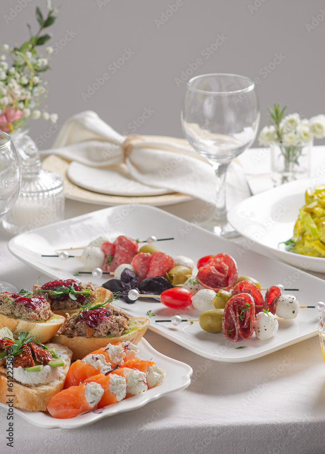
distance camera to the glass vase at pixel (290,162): 90.4 cm
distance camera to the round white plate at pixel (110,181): 91.4 cm
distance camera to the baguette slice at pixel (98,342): 60.4 cm
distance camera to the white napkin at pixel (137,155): 93.3 cm
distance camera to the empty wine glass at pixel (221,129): 79.6 cm
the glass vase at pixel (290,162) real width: 5.3 cm
